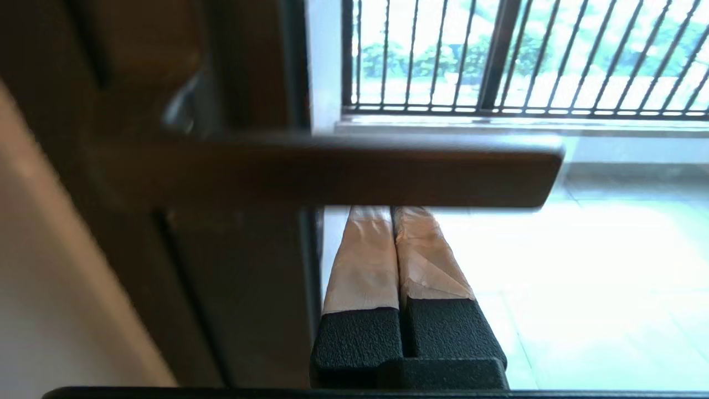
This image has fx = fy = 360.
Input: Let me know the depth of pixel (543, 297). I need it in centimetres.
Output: 154.0 cm.
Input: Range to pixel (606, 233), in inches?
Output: 72.7 in.
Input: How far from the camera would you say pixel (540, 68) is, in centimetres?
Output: 221.9 cm.
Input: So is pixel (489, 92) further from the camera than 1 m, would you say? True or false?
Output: True.
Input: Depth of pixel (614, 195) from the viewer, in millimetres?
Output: 2063 mm.
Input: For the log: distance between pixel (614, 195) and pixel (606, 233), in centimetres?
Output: 35.4 cm.
